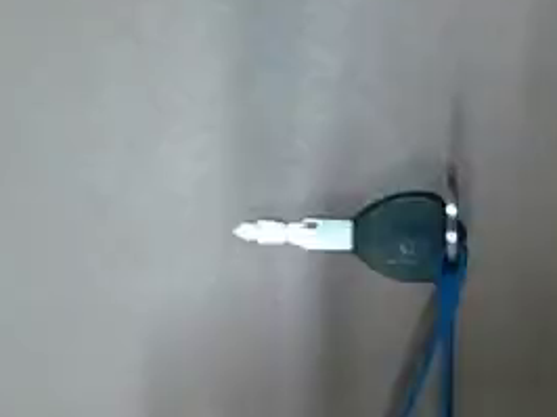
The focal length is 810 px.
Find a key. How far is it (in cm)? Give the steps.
Pixel: (405, 235)
Edges: (239, 236), (461, 236)
Size in the image = 461 - 239 = 222 px
Real size ≈ 6.7 cm
Depth = focal length * real size / size in the image = 810 * 6.7 / 222 = 24.4 cm
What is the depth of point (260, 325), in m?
0.250
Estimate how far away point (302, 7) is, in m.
0.236
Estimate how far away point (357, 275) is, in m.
0.249
